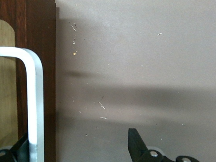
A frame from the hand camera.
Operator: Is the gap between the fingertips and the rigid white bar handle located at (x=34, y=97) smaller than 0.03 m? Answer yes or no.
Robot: No.
